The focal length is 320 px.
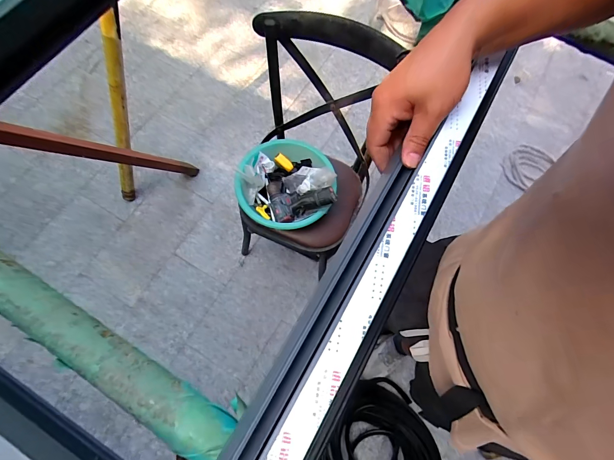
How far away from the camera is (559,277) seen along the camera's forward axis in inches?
10.03

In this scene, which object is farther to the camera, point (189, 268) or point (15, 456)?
point (189, 268)

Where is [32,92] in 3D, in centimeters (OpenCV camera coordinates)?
(-166.2, -83.2, 194.4)

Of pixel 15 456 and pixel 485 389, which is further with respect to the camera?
pixel 485 389

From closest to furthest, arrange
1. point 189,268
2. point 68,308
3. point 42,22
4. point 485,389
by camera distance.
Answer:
point 485,389 < point 68,308 < point 42,22 < point 189,268

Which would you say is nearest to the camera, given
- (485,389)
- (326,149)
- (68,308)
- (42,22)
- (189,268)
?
(485,389)

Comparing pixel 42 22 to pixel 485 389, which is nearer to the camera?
pixel 485 389

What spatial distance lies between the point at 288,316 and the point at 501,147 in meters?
1.606

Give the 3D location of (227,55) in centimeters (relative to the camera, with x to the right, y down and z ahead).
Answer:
(-57.9, -126.9, 234.2)

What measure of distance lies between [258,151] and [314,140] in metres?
0.871

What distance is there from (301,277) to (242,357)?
43.8cm

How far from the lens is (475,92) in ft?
1.260

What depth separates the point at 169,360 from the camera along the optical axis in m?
1.369

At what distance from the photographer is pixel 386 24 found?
2471 mm

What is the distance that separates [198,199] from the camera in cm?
169.2

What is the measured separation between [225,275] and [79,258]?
719mm

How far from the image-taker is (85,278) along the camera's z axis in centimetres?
152.0

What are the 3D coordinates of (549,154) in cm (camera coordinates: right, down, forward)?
(143.4, -44.8, 189.7)

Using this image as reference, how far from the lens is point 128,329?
4.679 feet

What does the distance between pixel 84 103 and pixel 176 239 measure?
1.215 m

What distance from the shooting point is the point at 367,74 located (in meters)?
2.232

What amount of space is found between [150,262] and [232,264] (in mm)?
396

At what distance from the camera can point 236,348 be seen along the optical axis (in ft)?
4.605
